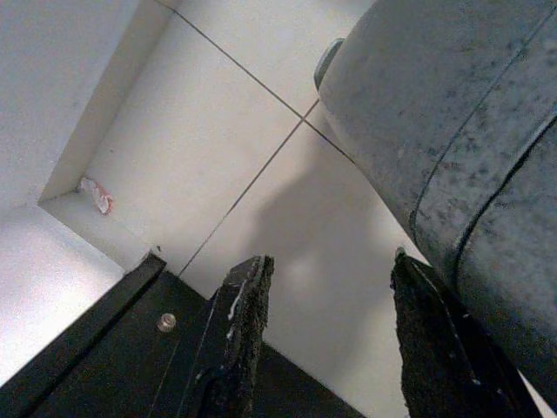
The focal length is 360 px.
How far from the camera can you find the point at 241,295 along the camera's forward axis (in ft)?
0.277

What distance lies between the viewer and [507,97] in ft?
0.208

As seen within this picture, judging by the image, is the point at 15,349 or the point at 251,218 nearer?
the point at 15,349

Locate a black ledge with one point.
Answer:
(130, 365)

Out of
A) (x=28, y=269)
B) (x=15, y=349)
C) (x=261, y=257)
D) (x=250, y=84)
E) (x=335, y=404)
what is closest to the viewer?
(x=261, y=257)

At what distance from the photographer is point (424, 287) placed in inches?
3.24

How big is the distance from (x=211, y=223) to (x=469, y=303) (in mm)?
621

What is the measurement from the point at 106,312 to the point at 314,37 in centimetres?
52.9

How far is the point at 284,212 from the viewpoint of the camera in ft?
2.151

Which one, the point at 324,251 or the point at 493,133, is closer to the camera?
the point at 493,133

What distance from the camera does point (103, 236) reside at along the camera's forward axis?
0.643 metres

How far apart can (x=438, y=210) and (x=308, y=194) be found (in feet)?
1.864

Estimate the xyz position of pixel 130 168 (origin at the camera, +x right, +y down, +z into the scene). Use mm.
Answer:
(-286, -75, 669)

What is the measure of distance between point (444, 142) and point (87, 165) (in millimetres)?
714

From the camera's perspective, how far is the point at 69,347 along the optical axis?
0.450 metres

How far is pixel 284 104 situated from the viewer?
598 millimetres

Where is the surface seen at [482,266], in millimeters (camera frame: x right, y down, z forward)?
(39, 11, 69)

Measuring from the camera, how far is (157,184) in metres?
0.669
